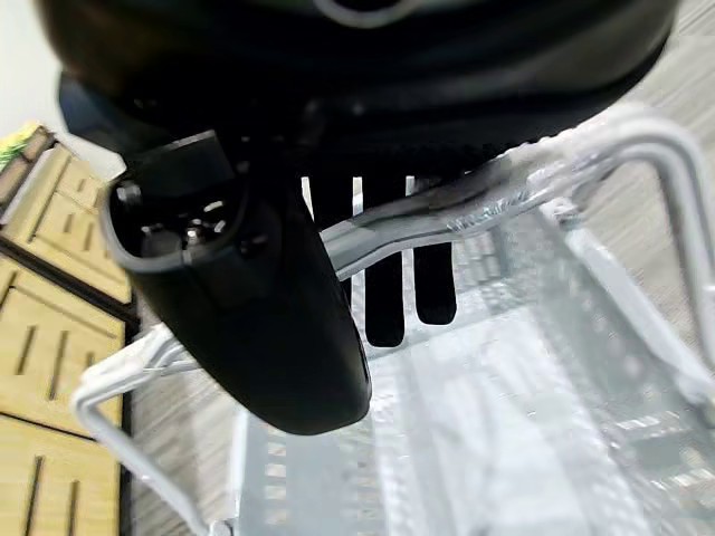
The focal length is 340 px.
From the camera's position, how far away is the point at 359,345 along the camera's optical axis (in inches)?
3.22

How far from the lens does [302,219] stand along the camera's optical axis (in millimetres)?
63

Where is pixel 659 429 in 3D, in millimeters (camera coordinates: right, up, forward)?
(141, -70, 155)

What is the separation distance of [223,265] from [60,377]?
134.2 cm

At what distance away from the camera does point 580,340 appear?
211mm

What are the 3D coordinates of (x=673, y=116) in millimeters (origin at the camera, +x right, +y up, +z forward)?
(888, 456, 928)

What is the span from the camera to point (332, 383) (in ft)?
0.256

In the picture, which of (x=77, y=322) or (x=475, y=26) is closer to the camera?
(x=475, y=26)

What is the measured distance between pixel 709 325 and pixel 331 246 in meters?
0.103

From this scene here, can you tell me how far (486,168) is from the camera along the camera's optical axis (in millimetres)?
83

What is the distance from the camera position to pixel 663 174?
2.87 inches

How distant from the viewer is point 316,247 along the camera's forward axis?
6.6 centimetres

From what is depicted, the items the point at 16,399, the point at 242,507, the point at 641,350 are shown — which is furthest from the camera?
the point at 16,399

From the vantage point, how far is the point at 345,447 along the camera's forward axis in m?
0.314

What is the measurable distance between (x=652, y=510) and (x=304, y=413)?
33.6 cm

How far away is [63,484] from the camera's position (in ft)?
2.706

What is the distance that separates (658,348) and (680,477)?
8.4cm

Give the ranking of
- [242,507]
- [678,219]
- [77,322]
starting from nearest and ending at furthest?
[678,219] < [242,507] < [77,322]

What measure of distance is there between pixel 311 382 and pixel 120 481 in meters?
1.291

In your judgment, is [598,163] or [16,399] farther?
[16,399]

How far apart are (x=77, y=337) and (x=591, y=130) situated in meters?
1.541

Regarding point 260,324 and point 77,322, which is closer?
point 260,324

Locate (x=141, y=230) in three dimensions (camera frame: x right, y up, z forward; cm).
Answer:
(-3.5, 0.8, 5.5)
